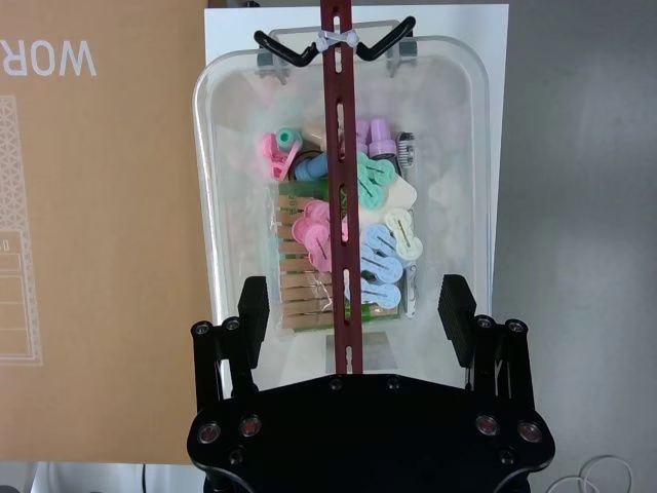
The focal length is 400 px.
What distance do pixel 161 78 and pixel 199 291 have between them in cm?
24.7

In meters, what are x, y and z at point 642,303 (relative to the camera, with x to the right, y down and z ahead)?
(0.828, 0.148, 1.045)

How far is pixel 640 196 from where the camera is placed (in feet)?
3.325

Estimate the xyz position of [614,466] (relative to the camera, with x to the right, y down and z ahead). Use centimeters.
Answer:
(79.3, 60.4, 109.9)

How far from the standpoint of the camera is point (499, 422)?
109 mm

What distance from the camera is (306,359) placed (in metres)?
0.378

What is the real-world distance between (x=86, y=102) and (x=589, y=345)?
48.38 inches

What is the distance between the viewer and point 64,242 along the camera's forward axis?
0.480 metres

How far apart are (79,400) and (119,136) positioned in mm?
335

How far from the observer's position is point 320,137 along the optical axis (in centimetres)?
40.3

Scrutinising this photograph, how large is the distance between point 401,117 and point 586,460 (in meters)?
1.198

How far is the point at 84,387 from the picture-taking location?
506 mm

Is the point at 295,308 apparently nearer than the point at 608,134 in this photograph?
Yes

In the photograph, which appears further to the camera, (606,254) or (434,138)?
(606,254)

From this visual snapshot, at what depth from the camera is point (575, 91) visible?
0.986m

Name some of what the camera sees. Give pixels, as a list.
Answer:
- handle (339, 155)
- basket (230, 204)

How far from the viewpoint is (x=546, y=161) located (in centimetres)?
101.5
